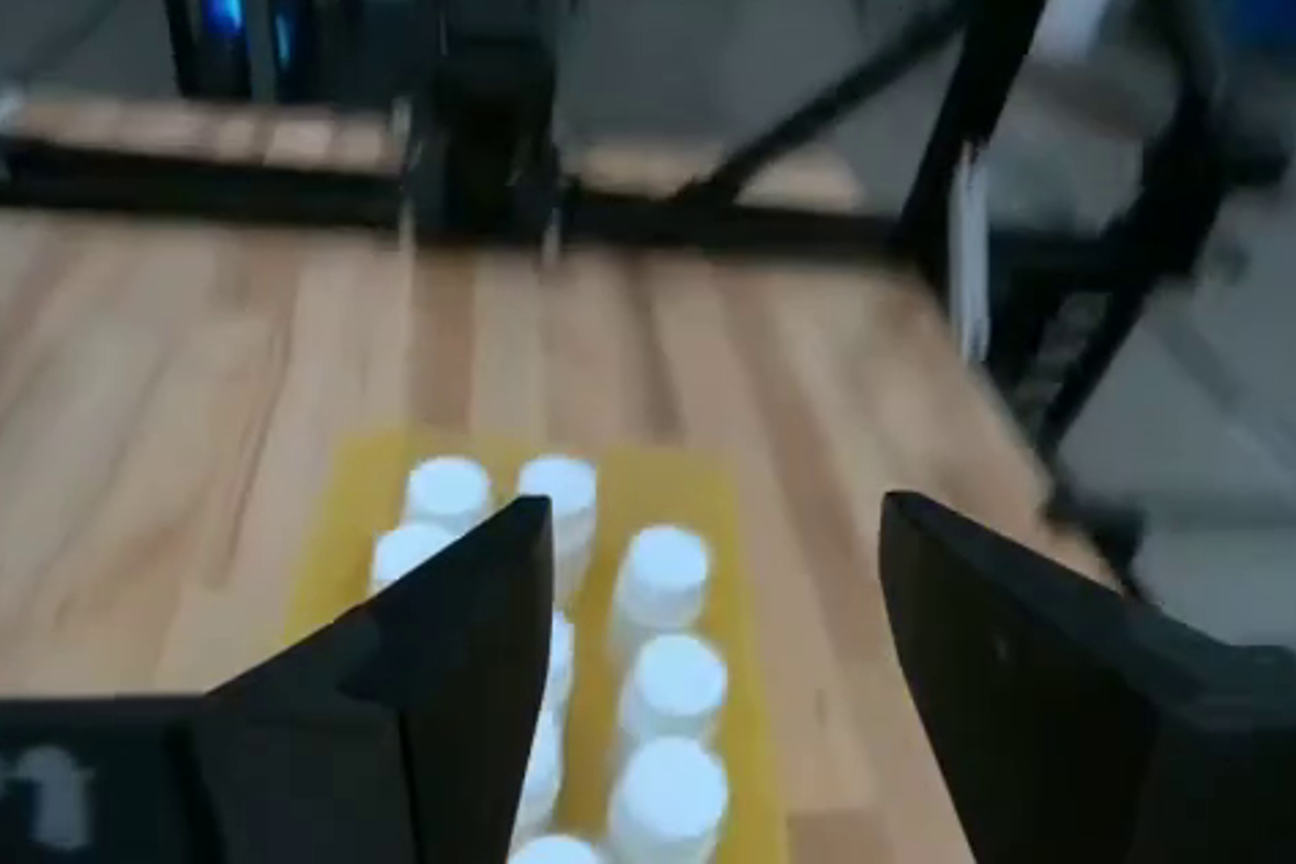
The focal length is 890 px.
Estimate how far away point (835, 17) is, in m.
3.904
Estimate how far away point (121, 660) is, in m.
0.377
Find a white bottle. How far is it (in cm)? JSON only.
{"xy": [673, 791], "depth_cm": 29.8}
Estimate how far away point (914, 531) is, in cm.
9.3
